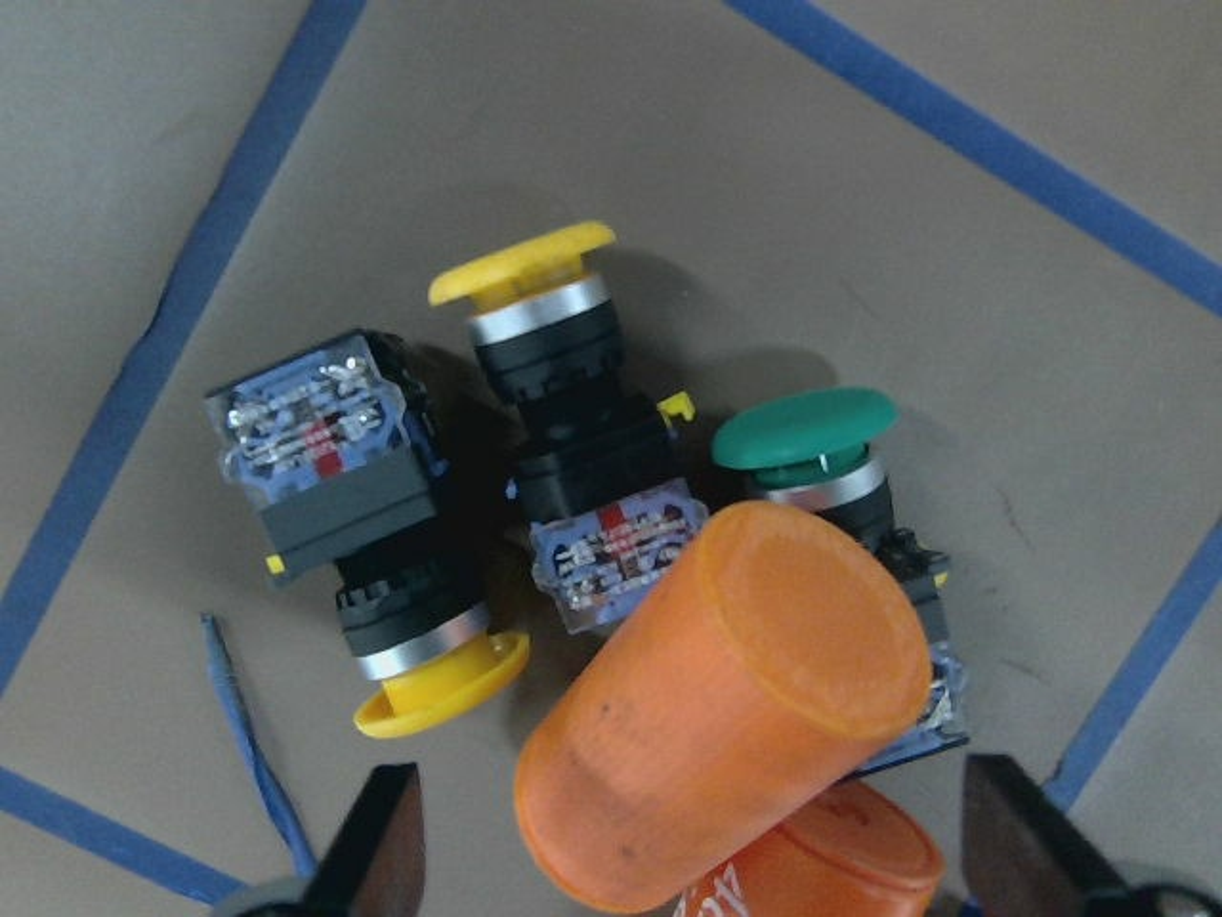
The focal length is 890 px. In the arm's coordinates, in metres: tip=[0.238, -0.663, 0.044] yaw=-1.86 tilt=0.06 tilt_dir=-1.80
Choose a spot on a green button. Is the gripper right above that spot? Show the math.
Green button: pixel (808, 438)
Spot straight below the gripper: (685, 779)
Gap right in the picture ≈ 0.027 m
Gap up in the picture ≈ 0.060 m
Picture right, in the arm's axes = (cos(yaw), sin(yaw)) = (cos(-1.86), sin(-1.86)) = (-0.285, -0.958)
Picture up, in the arm's axes = (-sin(yaw), cos(yaw)) = (0.958, -0.285)
Move = gap right * picture right + gap up * picture up = 0.027 * (-0.285, -0.958) + 0.060 * (0.958, -0.285) = (0.050, -0.043) m
Target = tip + move = (0.238, -0.663) + (0.050, -0.043) = (0.288, -0.706) m
Distance to move = sqrt(0.050^2 + (-0.043)^2) = 0.066 m
Lined up (within 0.02 m)? 0.066 >= 0.02, so no
